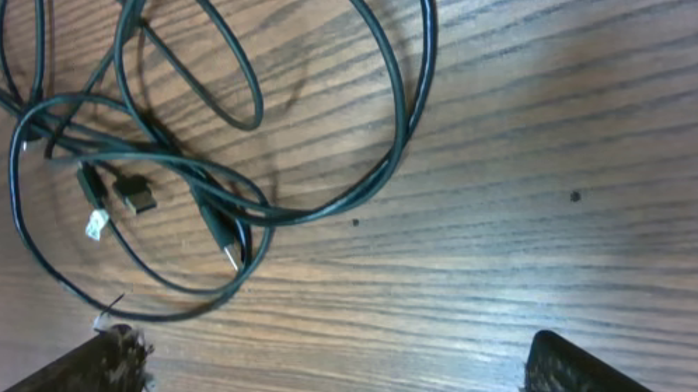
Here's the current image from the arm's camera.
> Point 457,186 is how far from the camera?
About 19.0 cm.
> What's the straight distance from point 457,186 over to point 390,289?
About 6.3 cm.
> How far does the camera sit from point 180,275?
About 27.6 cm.
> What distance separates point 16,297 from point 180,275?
About 19.1 cm.
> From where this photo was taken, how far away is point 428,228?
About 20.2 cm.
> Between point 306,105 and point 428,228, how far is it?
About 7.7 cm.
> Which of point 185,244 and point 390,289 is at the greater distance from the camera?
Point 185,244.
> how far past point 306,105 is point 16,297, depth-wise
About 16.0 cm.
